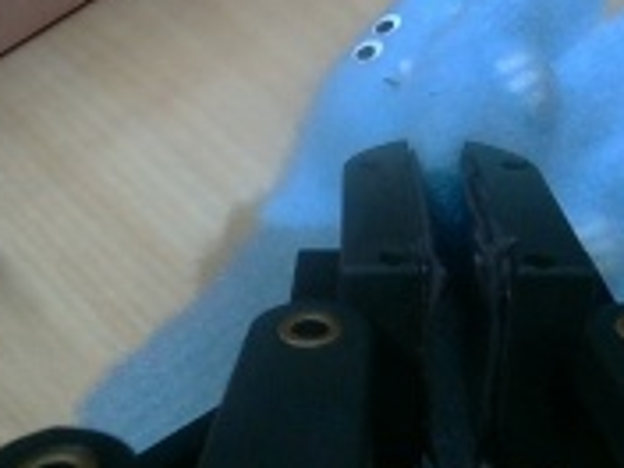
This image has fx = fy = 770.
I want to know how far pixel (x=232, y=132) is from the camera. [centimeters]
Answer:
About 27.5 cm.
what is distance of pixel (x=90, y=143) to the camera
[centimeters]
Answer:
About 27.7 cm.
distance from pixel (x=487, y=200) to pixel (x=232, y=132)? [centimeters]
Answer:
About 19.8 cm.
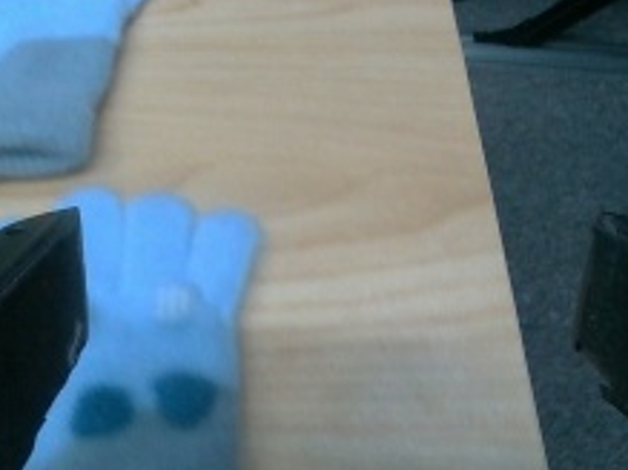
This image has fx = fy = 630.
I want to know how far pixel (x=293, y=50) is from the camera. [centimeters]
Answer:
About 24.0 cm.
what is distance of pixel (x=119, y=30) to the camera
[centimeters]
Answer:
About 22.8 cm.
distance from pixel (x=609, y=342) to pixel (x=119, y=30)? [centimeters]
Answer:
About 20.2 cm.
